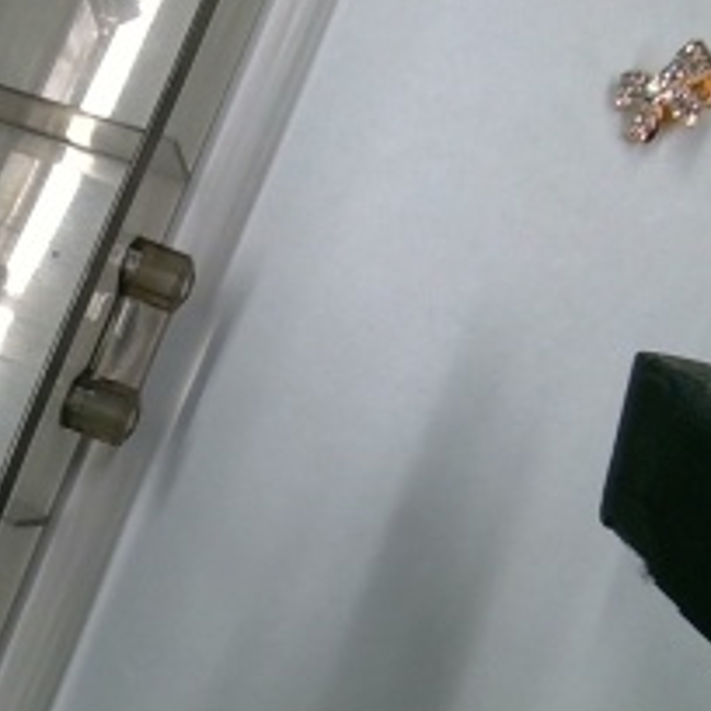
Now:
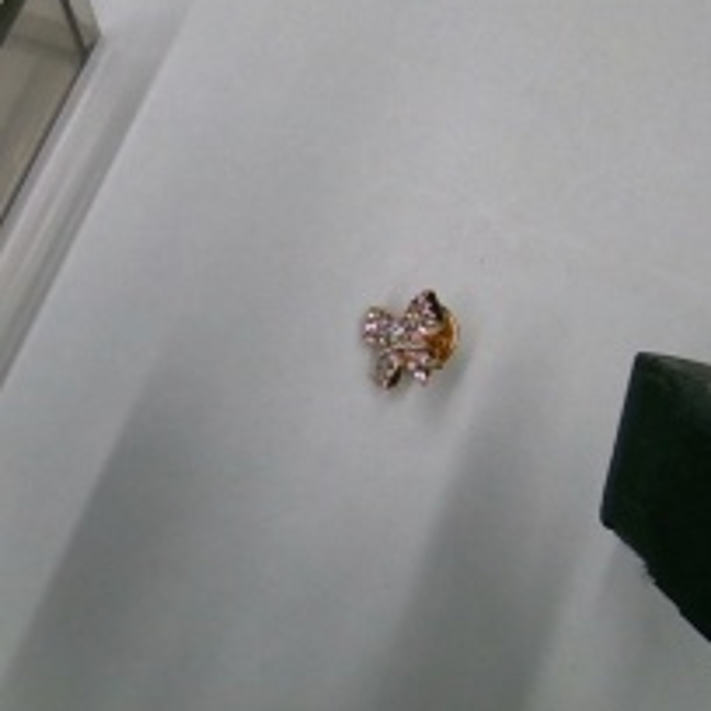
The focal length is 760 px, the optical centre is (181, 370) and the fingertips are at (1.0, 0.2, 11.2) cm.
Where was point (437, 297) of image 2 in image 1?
[705, 44]
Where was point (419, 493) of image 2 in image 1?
[675, 235]
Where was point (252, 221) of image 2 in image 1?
[496, 7]
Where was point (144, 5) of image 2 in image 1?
out of view
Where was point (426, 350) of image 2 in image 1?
[693, 95]
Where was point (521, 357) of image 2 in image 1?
out of view
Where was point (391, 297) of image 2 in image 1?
[641, 63]
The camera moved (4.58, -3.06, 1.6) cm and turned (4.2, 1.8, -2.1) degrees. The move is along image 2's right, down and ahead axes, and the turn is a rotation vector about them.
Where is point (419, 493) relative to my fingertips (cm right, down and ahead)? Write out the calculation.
In image 1: (675, 235)
Lens distortion: small
Without the rotation = (675, 235) rotated by (-4.2, -1.8, 2.1) degrees = (641, 311)
Parallax in x = 641 - 419 = 222 px
Pixels from centre = 641 - 181 = 460 px
Depth = (focal length * move right - pixels from centre * move ahead) / parallax = (760 * 4.58 - 460 * 1.6) / 222 = (3480.8 - 736) / 222 = 2744.8 / 222 = 12.4 cm
Right of the camera = (x - centre x) * depth / focal length = (419 - 181) * 12.4 / 760 = 3.9 cm
Down from the camera = (y - centre y) * depth / focal length = (493 - 370) * 12.4 / 760 = 2.0 cm
Offset = (right, down, depth) - fingertips = (3.9, 2.0, 12.4) - (1.0, 0.2, 11.2) = (2.9, 1.8, 1.2) cm
If I closed now, would that point be between the fingertips? no
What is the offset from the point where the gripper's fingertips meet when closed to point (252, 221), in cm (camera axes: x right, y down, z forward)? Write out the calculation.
In image 1: (496, 7)
Lens distortion: small
Without the rotation = (496, 7) rotated by (-4.2, -1.8, 2.1) degrees = (471, 88)
Parallax in x = 471 - 252 = 219 px
Pixels from centre = 471 - 181 = 290 px
Depth = (focal length * move right - pixels from centre * move ahead) / parallax = (760 * 4.58 - 290 * 1.6) / 219 = (3480.8 - 464) / 219 = 3016.8 / 219 = 13.8 cm
Right of the camera = (x - centre x) * depth / focal length = (252 - 181) * 13.8 / 760 = 1.3 cm
Down from the camera = (y - centre y) * depth / focal length = (221 - 370) * 13.8 / 760 = -2.7 cm
Offset = (right, down, depth) - fingertips = (1.3, -2.7, 13.8) - (1.0, 0.2, 11.2) = (0.3, -2.9, 2.6) cm
If I closed now, would that point be between the fingertips? no
